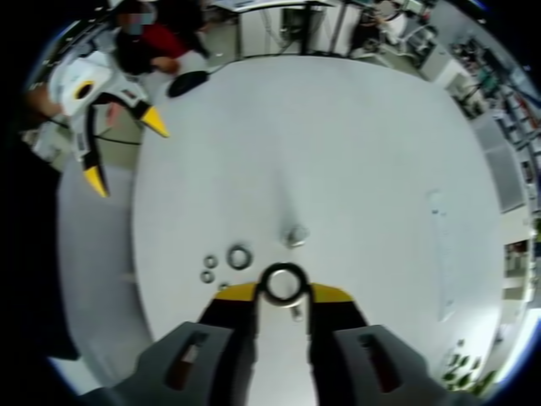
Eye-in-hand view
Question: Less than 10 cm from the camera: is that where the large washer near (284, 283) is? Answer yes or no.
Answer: No.

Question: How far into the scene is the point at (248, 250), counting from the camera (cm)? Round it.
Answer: It's roughly 24 cm from the lens.

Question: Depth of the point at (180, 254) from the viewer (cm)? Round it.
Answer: Estimated at 24 cm.

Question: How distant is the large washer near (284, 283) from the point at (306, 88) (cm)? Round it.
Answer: That's roughly 38 cm.

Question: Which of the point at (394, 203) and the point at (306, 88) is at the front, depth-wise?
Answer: The point at (394, 203).

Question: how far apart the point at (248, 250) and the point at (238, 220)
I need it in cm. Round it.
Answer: It comes to 5 cm.

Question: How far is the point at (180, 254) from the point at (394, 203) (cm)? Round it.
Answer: About 36 cm, straight-line.

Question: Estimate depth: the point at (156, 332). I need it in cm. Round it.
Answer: Its depth is about 20 cm.

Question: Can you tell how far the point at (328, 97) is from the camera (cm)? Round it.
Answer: Maybe 32 cm.

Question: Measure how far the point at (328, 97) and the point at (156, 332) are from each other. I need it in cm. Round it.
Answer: It's about 57 cm.

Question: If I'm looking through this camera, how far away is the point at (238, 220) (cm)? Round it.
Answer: It's about 25 cm away.

